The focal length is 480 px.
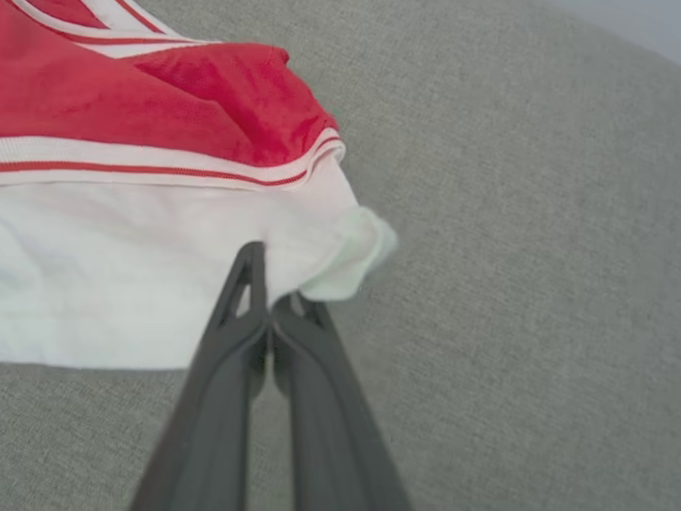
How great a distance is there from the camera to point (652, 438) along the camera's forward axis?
238 millimetres

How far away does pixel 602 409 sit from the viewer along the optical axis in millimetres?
235

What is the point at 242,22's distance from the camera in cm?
24.2

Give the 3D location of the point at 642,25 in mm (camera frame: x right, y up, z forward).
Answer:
(296, 227, 492)

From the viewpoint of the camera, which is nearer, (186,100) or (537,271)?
(186,100)

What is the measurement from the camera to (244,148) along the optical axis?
188mm

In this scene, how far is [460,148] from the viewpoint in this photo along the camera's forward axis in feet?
0.835

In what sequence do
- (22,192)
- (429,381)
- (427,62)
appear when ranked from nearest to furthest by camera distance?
(22,192), (429,381), (427,62)

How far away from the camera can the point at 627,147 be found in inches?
11.40

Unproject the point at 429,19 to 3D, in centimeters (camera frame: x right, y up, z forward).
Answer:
(5.2, 14.0, 28.2)

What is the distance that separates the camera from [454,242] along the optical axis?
0.777ft

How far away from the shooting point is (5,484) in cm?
16.1

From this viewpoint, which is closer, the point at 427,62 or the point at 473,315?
the point at 473,315

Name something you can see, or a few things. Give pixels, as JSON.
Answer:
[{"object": "white sleeve", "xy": [103, 272]}]

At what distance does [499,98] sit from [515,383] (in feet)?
0.501

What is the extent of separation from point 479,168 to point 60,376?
21.8cm

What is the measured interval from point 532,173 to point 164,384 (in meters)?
0.210

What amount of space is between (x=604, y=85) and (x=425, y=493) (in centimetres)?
25.7
